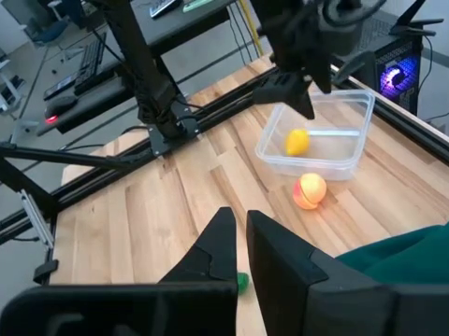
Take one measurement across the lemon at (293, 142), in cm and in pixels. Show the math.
True size ~ 4.6 cm
Edge pixels: (285, 142), (309, 142)
Size in pixels = 309 - 285 = 24 px
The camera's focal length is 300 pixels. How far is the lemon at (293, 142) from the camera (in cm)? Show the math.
Distance = focal length * true size / size in pixels = 300 * 4.6 / 24 = 57.5 cm
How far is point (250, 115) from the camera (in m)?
0.710
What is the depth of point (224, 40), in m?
2.970
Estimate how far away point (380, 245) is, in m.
0.401
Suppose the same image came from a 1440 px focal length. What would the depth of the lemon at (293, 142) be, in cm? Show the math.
Distance = focal length * true size / size in pixels = 1440 * 4.6 / 24 = 276.0 cm
